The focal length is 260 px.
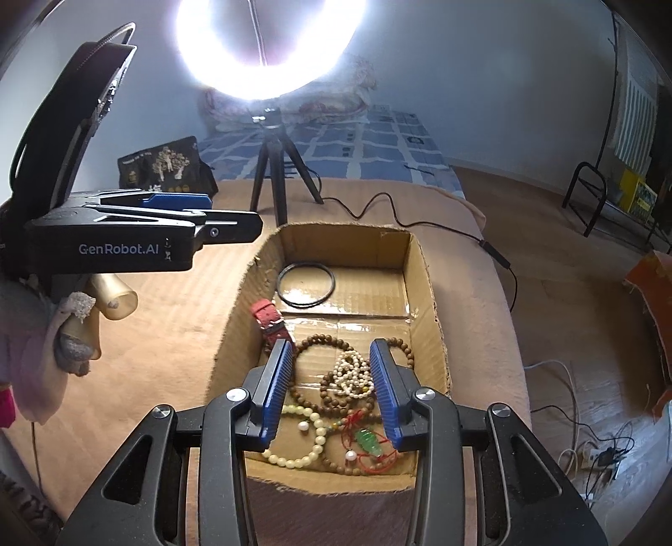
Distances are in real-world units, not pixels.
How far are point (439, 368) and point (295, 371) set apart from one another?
13.3cm

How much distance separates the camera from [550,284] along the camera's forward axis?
0.720m

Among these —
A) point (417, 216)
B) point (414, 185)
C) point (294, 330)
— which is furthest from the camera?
point (414, 185)

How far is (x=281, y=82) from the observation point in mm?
250

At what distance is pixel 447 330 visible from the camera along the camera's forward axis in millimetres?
273

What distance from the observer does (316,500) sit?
0.155 metres

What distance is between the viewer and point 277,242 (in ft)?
1.005

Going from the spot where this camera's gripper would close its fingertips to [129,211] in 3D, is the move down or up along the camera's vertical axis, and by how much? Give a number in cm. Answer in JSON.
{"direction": "up", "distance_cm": 6.7}

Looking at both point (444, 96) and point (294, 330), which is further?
point (444, 96)

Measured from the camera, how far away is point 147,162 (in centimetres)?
40.6

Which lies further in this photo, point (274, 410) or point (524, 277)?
point (524, 277)

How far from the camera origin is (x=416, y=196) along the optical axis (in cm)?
46.8

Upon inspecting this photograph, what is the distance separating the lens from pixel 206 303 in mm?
306

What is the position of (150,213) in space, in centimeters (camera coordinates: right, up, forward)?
(-8.2, 3.0, 9.4)

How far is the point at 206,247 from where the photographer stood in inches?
15.20

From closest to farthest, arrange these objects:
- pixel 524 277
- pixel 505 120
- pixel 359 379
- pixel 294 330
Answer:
pixel 359 379 < pixel 294 330 < pixel 524 277 < pixel 505 120

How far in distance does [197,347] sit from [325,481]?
0.657ft

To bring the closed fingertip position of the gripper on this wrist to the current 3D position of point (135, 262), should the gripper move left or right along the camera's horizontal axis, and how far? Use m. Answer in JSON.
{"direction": "left", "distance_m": 0.075}

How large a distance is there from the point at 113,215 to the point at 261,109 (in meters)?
0.306

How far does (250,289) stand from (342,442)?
170mm

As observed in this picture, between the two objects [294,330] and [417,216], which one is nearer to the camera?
[294,330]

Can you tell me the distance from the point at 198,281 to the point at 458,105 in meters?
1.612

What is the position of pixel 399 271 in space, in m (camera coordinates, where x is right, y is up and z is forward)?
(0.088, 0.010, 0.321)

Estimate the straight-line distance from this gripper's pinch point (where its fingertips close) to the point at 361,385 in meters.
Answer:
0.105

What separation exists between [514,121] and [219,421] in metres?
1.861

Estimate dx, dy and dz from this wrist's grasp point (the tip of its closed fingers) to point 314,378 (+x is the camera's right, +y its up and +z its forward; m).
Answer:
(-0.016, -0.058, 0.103)

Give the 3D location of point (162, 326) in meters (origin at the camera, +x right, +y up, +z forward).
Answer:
(-0.219, -0.061, 0.281)
